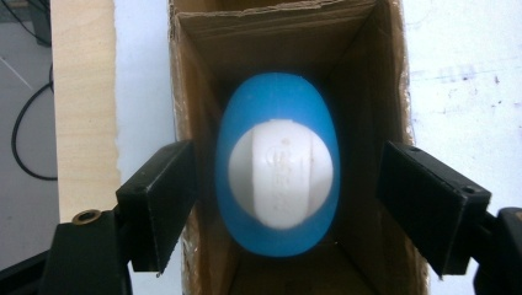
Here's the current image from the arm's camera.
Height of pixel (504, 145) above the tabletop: 0 mm
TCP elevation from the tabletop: 163 mm
